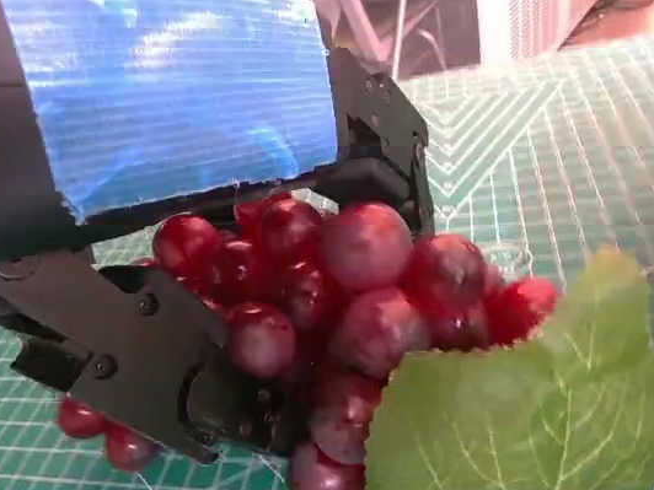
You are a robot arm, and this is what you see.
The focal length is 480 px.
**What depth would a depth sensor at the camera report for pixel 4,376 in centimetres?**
22.3 centimetres

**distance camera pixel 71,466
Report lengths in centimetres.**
17.1 centimetres

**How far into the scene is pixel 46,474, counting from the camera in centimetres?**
17.1 centimetres

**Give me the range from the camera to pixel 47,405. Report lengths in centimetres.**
20.0 centimetres

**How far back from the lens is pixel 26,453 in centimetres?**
18.2 centimetres

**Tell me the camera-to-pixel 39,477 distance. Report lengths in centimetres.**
17.1 centimetres

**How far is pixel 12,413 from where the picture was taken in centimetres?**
20.2 centimetres

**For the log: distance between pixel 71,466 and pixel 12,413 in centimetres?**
5.2 centimetres

